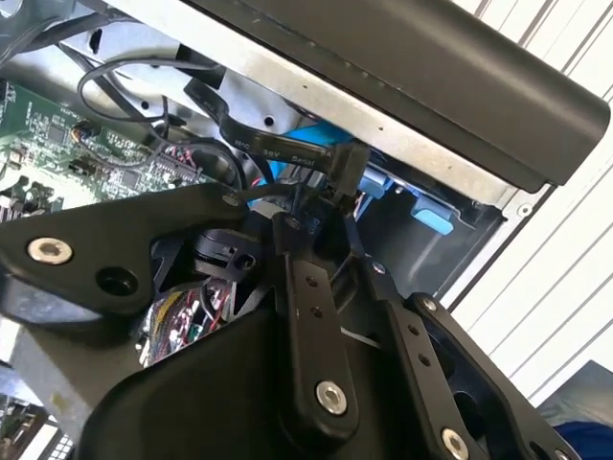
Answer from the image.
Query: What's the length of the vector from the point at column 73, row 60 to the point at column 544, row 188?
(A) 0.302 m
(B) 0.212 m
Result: (A) 0.302 m
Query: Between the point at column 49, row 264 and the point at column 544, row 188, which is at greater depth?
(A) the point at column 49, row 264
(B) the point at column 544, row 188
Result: (B) the point at column 544, row 188
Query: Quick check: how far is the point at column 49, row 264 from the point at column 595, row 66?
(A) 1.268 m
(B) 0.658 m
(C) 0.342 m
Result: (C) 0.342 m
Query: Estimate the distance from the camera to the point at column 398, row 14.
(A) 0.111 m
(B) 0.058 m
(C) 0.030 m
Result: (A) 0.111 m
